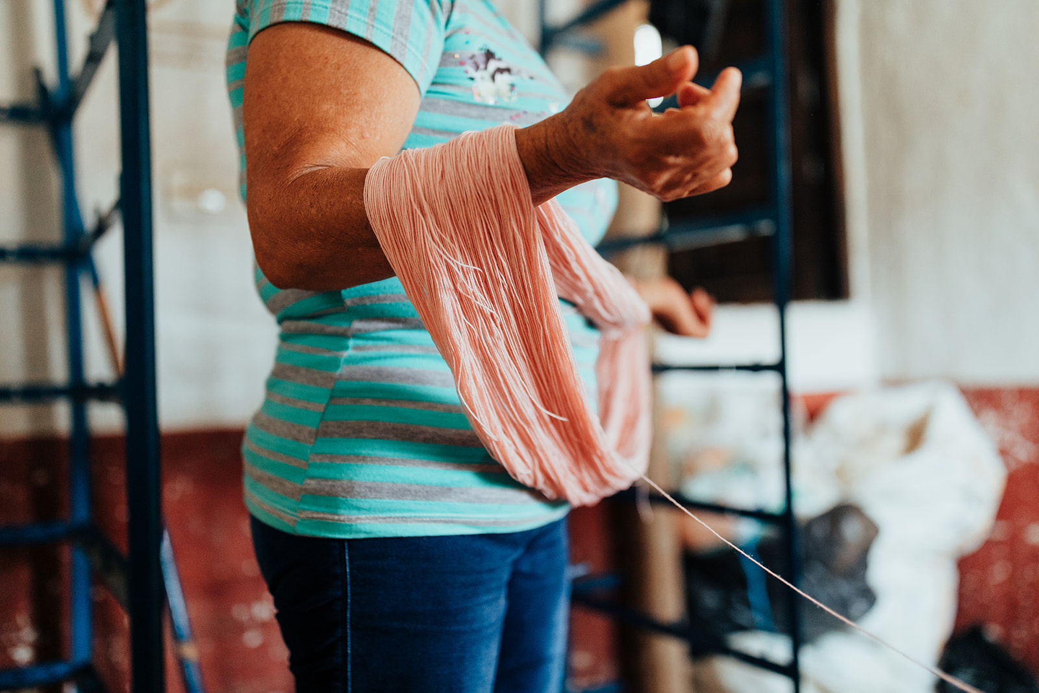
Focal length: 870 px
Prompt: Wider than 60 millimetres? I mean the horizontal metal bar located at (x=680, y=634). Answer yes or no.
Response: no

Prompt: What is the distance between the camera and the horizontal metal bar located at (x=680, y=634) in millimeters? Reply in plain English.
Response: The camera is separated from the horizontal metal bar located at (x=680, y=634) by 1336 millimetres.

